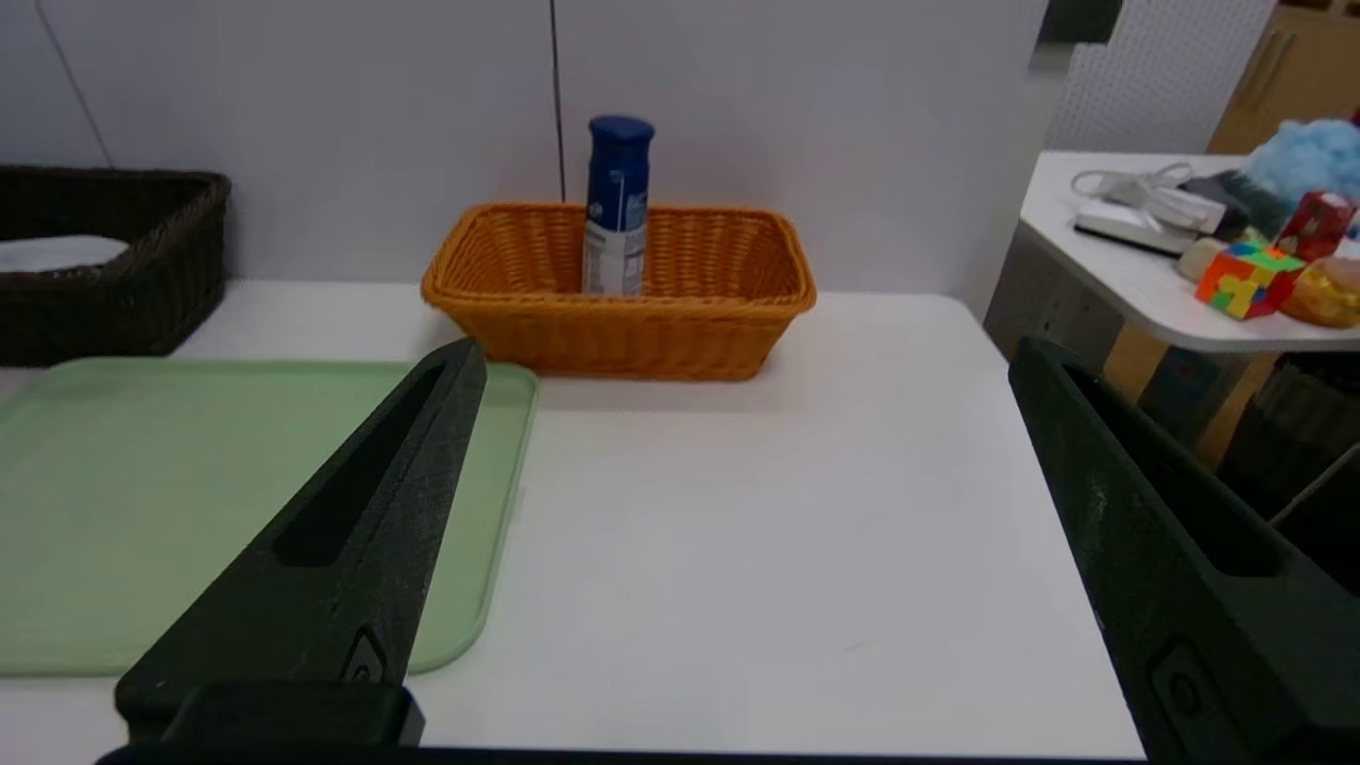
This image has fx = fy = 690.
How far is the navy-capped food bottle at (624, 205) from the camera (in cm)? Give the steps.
Real span ~ 4.4 cm
Edge pixels: (588, 204), (646, 206)
Span in the image = sqrt((646 - 588)**2 + (206 - 204)**2) = 58 px
Depth = focal length * real span / span in the image = 690 * 4.4 / 58 = 52.3 cm
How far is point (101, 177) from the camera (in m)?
0.604
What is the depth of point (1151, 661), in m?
0.078
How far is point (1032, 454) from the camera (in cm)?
50.8
